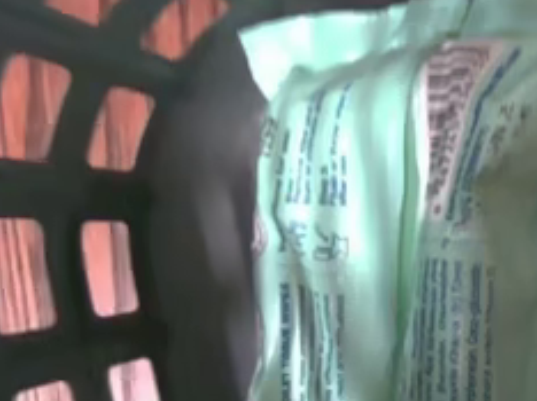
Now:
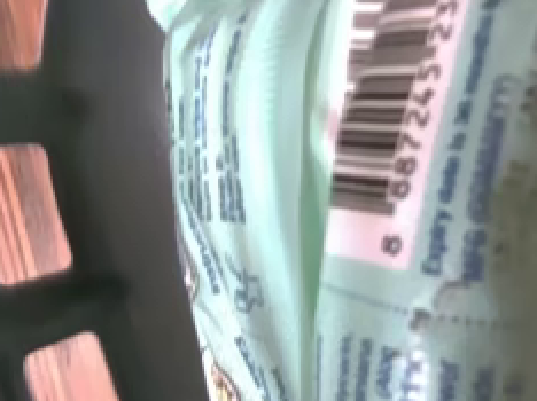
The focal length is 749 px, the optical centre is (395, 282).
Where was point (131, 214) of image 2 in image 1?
[178, 275]
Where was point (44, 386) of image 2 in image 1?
[118, 391]
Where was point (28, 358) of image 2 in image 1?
[110, 370]
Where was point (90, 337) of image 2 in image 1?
[145, 362]
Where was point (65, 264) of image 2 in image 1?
[133, 308]
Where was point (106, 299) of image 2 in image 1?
[156, 335]
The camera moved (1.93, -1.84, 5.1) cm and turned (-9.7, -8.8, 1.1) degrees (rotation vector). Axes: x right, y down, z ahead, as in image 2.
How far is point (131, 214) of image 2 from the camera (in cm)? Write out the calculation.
Match in image 1: (178, 275)
Lens distortion: small
Without the rotation = (178, 275) rotated by (9.7, 8.8, -1.1) degrees = (295, 152)
Disparity in x = 295 - 131 = 164 px
Pixels from centre = 295 - 395 = -100 px
Depth = (focal length · move right - pixels from centre · move ahead) / disparity = (749 · 1.93 - (-100) · 5.1) / 164 = (1445.57 - (-510)) / 164 = 1955.57 / 164 = 11.9 cm
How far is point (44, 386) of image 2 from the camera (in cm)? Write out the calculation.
Match in image 1: (118, 391)
Lens distortion: small
Without the rotation = (118, 391) rotated by (9.7, 8.8, -1.1) degrees = (246, 265)
Disparity in x = 246 - 44 = 202 px
Pixels from centre = 246 - 395 = -149 px
Depth = (focal length · move right - pixels from centre · move ahead) / disparity = (749 · 1.93 - (-149) · 5.1) / 202 = (1445.57 - (-759.9)) / 202 = 2205.47 / 202 = 10.9 cm
